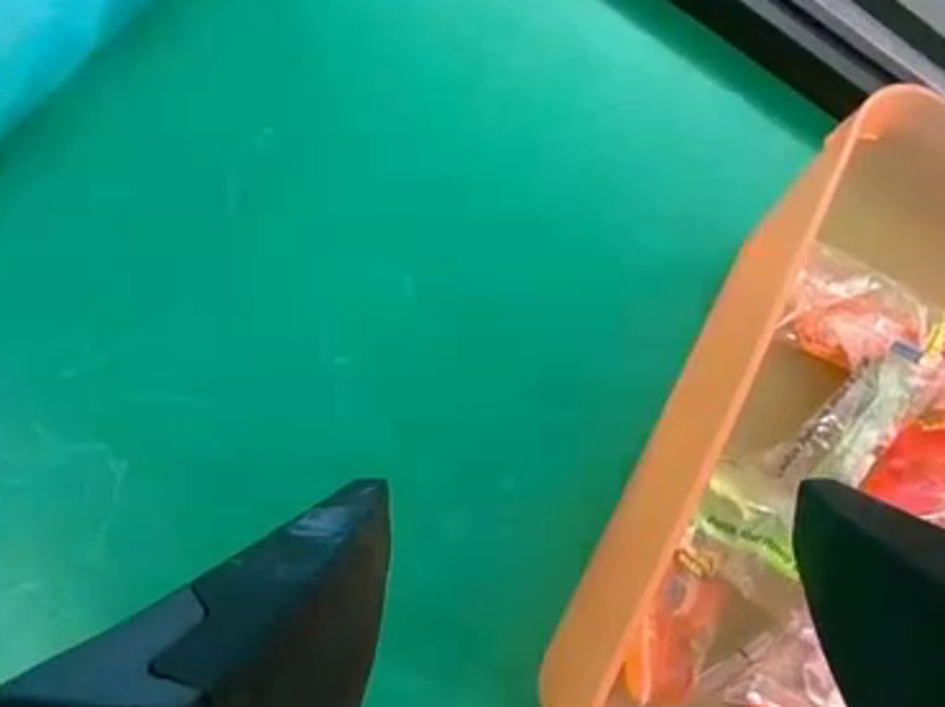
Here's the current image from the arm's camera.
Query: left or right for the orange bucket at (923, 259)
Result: right
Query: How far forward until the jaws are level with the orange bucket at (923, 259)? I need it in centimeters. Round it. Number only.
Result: 15
